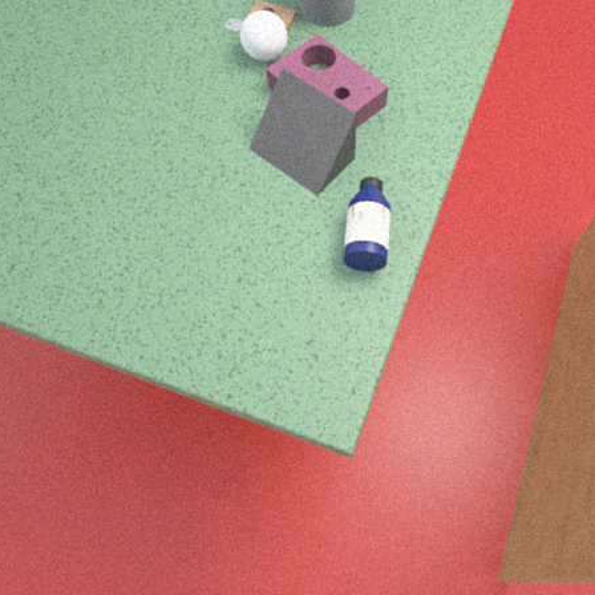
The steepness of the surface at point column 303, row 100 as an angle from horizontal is 48°.
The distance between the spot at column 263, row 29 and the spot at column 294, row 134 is 0.173 meters.
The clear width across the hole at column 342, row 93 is 0.022 meters.
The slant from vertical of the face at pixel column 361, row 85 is 90°.
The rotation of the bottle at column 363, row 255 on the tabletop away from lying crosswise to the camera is 83°.
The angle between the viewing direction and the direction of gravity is 25°.
